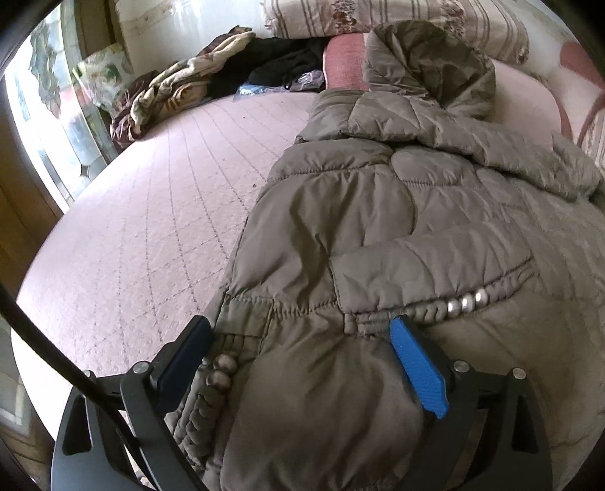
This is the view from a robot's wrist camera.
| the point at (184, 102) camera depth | 51 cm |
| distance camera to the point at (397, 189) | 15 cm |
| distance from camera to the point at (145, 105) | 44 cm |
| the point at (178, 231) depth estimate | 20 cm |
